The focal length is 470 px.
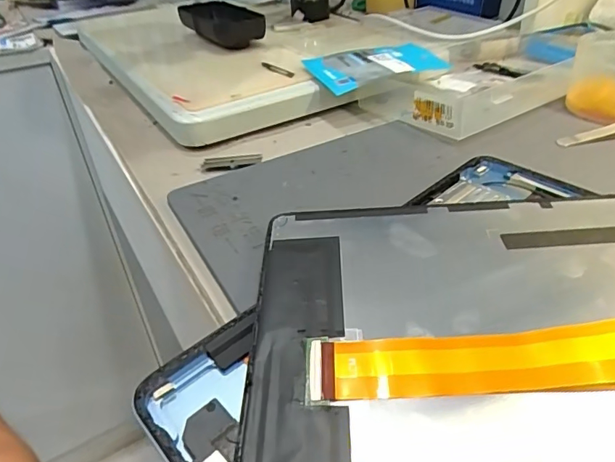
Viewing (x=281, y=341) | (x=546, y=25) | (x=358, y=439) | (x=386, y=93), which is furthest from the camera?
(x=546, y=25)

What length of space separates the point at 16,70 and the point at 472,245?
2.139 ft

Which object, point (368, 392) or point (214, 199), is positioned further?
point (214, 199)

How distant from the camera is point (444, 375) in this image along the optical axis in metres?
0.15

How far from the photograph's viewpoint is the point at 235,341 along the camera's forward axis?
0.600ft

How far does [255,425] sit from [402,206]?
0.429ft

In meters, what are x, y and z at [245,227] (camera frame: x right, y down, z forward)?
(-0.032, -0.002, 0.249)

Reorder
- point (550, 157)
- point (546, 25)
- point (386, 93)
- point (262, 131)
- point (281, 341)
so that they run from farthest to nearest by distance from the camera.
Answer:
point (546, 25)
point (386, 93)
point (262, 131)
point (550, 157)
point (281, 341)

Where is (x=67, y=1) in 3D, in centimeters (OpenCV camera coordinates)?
(-42.6, -40.8, 84.4)

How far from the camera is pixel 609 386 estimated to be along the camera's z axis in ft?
0.48

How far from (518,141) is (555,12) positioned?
23.1 cm

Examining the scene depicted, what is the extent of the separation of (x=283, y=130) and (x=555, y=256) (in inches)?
8.59

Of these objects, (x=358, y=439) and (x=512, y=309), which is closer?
(x=358, y=439)

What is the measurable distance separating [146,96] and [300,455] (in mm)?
323

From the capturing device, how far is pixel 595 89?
31.9cm

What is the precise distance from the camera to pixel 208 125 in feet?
1.07

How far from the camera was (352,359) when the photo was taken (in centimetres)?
16.3

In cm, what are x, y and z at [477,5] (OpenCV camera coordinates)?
(21.0, -27.9, 56.2)

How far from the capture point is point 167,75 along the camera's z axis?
0.40 metres

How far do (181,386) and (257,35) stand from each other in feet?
1.17

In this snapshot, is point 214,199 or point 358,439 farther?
point 214,199

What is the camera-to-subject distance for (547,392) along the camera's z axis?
14.7 cm

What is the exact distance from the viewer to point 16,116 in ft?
2.21
